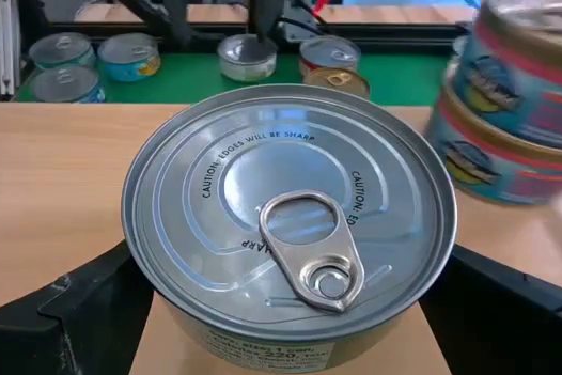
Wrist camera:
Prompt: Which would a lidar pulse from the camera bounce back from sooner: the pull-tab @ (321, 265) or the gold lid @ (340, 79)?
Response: the pull-tab

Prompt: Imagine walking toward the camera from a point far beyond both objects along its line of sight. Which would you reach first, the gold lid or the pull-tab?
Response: the gold lid

